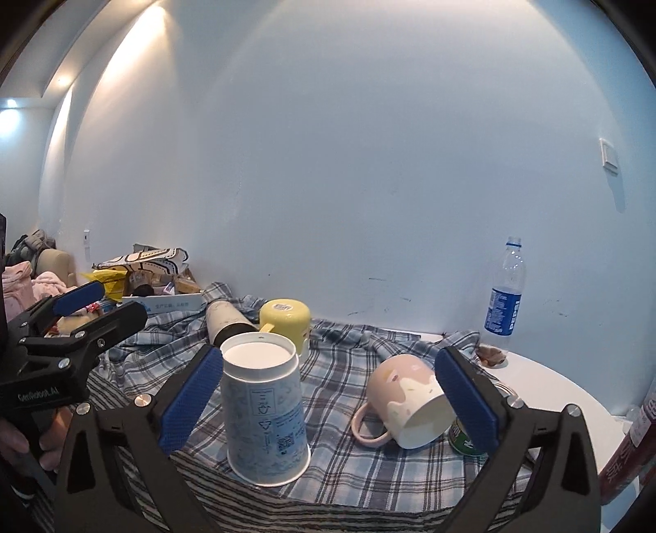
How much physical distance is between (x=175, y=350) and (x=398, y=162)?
22.15 inches

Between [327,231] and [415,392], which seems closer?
[415,392]

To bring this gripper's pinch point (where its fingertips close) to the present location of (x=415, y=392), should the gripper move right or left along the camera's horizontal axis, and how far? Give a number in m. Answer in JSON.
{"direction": "right", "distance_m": 0.084}

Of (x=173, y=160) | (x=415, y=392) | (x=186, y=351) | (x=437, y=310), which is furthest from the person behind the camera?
(x=173, y=160)

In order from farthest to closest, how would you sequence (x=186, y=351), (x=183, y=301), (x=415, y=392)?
(x=183, y=301) > (x=186, y=351) > (x=415, y=392)

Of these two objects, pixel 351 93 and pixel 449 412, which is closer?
pixel 449 412

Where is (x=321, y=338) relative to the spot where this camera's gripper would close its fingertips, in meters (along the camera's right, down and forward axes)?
(-0.011, 0.083, 0.322)

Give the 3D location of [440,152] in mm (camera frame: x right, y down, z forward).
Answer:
(240, -257, 450)

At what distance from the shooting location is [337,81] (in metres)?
0.468

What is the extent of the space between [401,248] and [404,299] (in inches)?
4.38

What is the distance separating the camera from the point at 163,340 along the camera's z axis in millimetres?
365

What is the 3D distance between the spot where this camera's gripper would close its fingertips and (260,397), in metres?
0.070

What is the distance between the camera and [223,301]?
1.490 feet

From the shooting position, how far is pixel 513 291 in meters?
0.345

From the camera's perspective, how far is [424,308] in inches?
20.60

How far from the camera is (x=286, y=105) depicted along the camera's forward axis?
50.9cm

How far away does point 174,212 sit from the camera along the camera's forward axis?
0.640 metres

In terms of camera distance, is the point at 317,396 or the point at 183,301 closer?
the point at 317,396

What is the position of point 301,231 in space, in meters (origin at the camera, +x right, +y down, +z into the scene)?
(-0.058, -0.096, 0.559)

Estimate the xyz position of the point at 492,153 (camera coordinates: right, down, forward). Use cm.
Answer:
(36.2, -26.4, 41.7)

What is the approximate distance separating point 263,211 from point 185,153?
1.120 ft

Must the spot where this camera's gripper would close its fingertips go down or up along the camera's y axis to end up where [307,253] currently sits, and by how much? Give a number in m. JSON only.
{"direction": "up", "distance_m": 0.082}

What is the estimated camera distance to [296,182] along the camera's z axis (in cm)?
54.1

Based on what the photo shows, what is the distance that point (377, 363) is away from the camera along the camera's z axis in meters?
0.392

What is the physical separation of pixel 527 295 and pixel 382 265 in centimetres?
36.7

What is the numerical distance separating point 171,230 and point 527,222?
95.3cm

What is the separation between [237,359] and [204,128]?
69.3 cm
